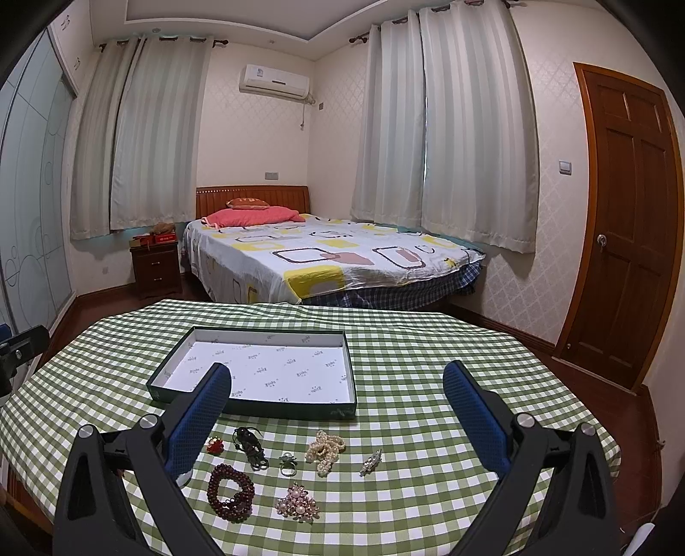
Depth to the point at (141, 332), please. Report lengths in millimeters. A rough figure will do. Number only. 521
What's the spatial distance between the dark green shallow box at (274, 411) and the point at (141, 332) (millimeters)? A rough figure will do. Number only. 447
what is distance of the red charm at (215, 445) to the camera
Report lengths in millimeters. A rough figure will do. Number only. 267
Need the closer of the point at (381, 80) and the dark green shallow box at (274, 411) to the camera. dark green shallow box at (274, 411)
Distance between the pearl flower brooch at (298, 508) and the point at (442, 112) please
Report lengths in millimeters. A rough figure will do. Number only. 2177
